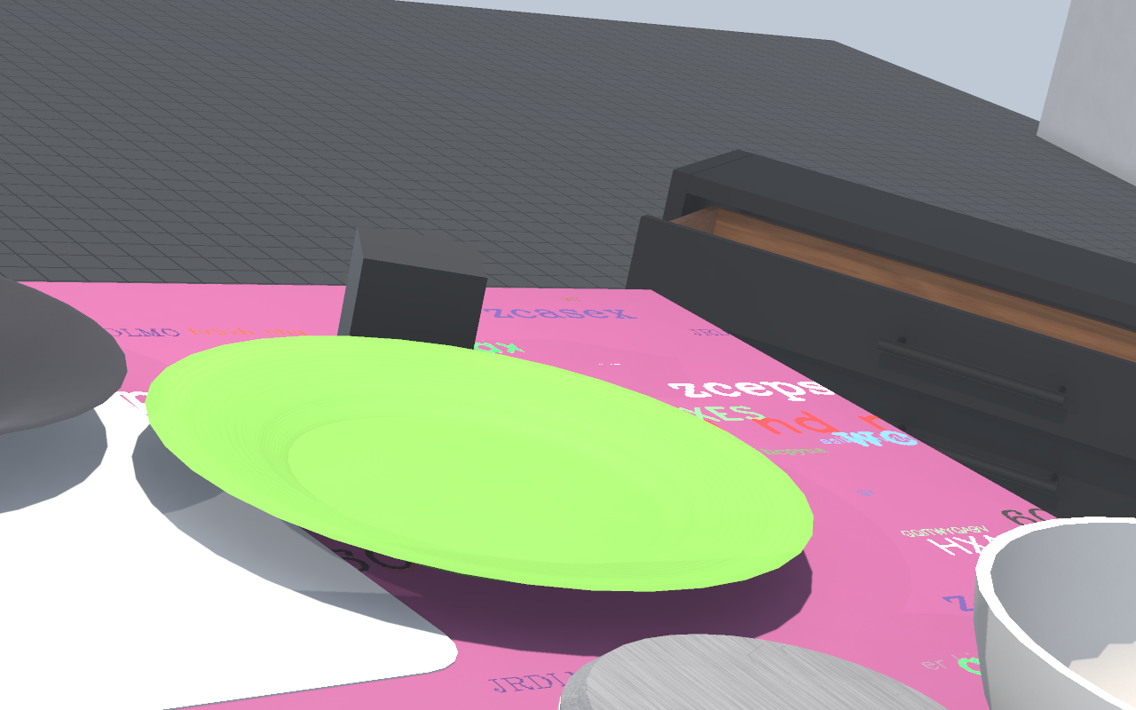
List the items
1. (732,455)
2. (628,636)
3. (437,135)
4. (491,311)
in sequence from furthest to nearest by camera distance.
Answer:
1. (437,135)
2. (491,311)
3. (732,455)
4. (628,636)

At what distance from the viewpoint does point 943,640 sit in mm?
610

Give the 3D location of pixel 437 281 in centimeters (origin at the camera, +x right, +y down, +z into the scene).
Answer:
(-3.7, -2.1, 70.6)

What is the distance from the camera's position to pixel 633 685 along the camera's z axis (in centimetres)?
46.0

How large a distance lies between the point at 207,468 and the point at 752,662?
0.16 meters

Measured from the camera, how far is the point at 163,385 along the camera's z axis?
0.63m

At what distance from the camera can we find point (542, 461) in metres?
0.66

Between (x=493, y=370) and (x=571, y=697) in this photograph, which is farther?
(x=493, y=370)

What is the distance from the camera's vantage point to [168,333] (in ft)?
2.36

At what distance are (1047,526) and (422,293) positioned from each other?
0.23 m

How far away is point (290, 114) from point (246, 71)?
32.0cm

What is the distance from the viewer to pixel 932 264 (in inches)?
85.70

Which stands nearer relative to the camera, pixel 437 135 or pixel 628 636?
pixel 628 636

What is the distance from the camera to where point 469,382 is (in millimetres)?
694

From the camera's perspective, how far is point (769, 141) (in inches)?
202.38

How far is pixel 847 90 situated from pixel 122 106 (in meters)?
2.21

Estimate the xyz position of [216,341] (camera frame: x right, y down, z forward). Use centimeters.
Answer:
(-10.1, -0.4, 72.0)
